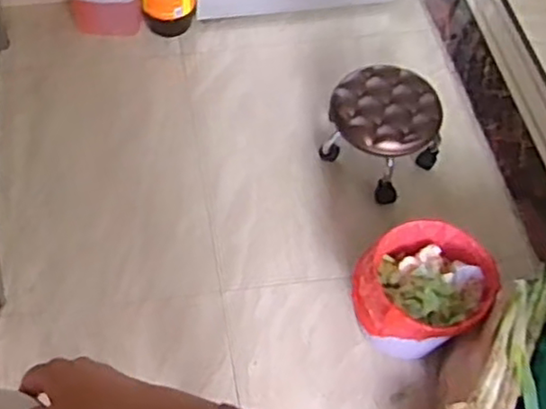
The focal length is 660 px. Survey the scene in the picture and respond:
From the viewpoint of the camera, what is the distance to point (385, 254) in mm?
1467

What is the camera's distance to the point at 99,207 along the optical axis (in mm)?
1626

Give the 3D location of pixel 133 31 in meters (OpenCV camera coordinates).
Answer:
(-0.403, -0.497, 1.856)

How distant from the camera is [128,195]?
5.411 ft

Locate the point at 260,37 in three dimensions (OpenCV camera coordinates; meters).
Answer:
(-0.045, -0.497, 1.983)

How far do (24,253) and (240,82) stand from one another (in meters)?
0.820

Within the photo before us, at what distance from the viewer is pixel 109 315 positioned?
1518mm

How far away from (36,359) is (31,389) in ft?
3.288

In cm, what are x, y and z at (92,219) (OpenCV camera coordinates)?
(-45.5, 3.9, 160.8)

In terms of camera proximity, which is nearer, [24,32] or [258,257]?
[258,257]

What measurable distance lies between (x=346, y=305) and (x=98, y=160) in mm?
716

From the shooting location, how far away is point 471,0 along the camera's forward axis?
2.079 meters

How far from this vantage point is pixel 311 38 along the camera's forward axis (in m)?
1.989

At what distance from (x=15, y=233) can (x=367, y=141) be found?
2.895 ft

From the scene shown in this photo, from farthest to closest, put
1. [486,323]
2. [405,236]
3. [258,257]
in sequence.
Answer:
1. [258,257]
2. [405,236]
3. [486,323]

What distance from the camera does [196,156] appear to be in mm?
1728

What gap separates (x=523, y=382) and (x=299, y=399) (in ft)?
1.583

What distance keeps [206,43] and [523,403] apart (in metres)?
1.277

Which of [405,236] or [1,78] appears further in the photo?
[1,78]

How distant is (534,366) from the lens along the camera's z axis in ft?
4.060

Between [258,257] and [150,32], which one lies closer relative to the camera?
[258,257]

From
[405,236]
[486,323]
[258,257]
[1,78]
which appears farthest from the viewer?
[1,78]

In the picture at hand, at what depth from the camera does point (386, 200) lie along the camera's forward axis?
5.600ft
